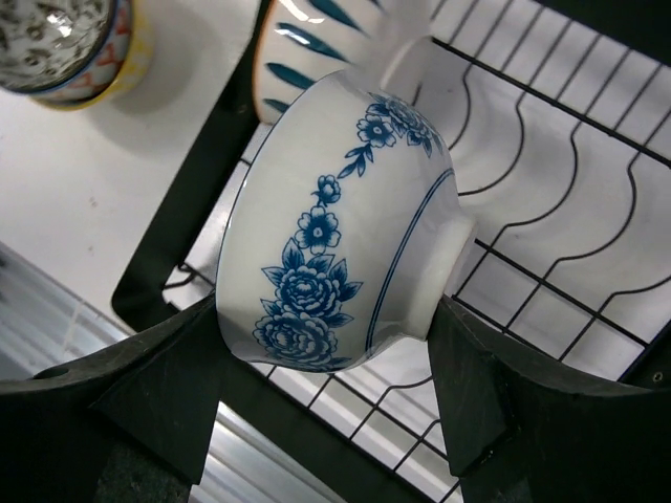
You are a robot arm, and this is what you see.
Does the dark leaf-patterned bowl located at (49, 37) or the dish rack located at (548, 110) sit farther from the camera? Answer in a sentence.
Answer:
Out of the dark leaf-patterned bowl located at (49, 37) and the dish rack located at (548, 110), the one further from the camera is the dark leaf-patterned bowl.
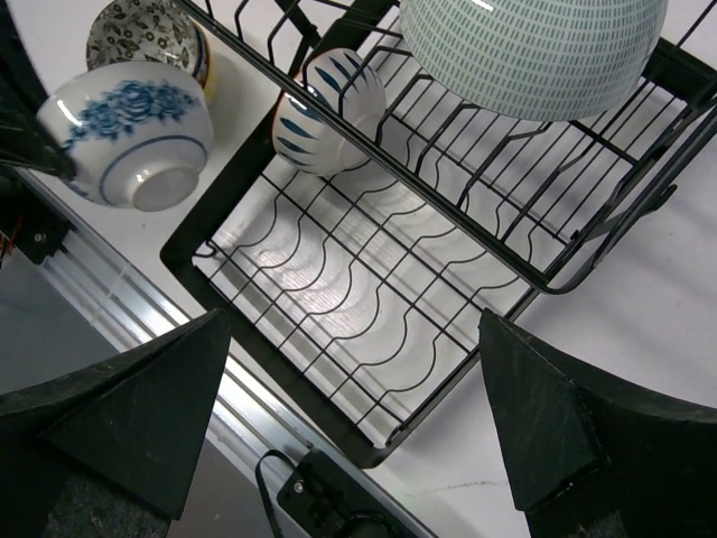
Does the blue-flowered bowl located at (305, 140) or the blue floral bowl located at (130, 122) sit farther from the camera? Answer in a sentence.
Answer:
Out of the blue-flowered bowl located at (305, 140) and the blue floral bowl located at (130, 122), the one further from the camera is the blue-flowered bowl.
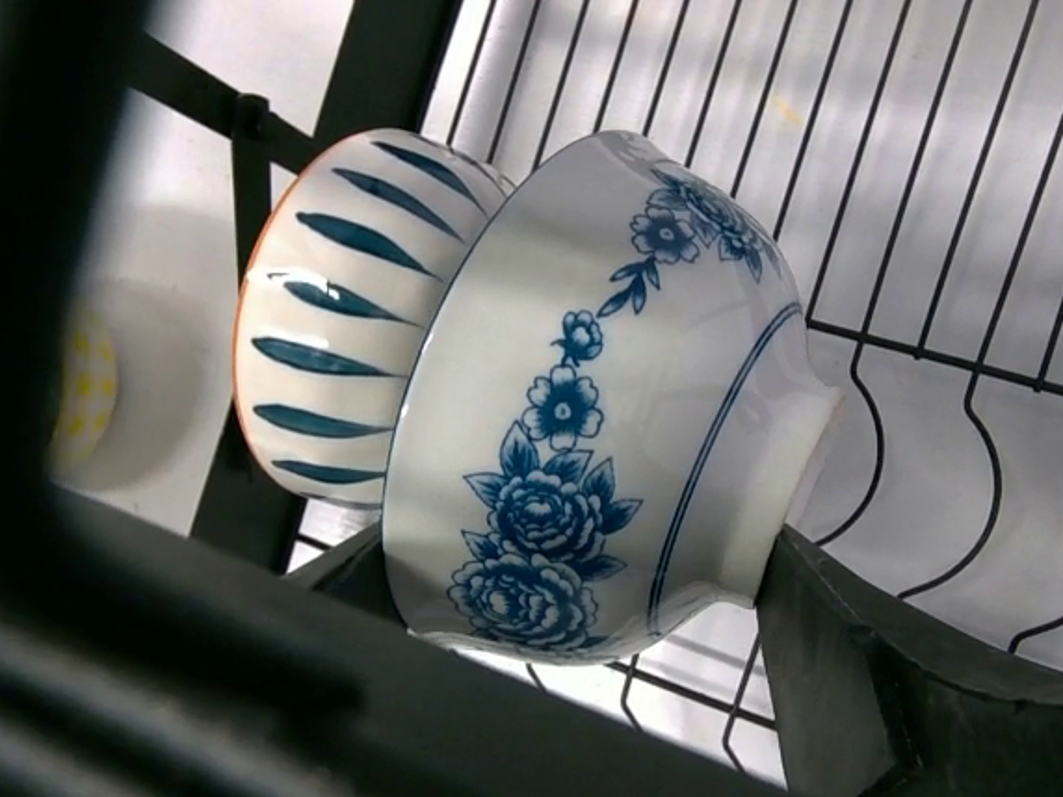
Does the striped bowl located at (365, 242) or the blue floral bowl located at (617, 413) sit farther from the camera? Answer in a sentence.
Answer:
Out of the striped bowl located at (365, 242) and the blue floral bowl located at (617, 413), the one further from the camera is the striped bowl.
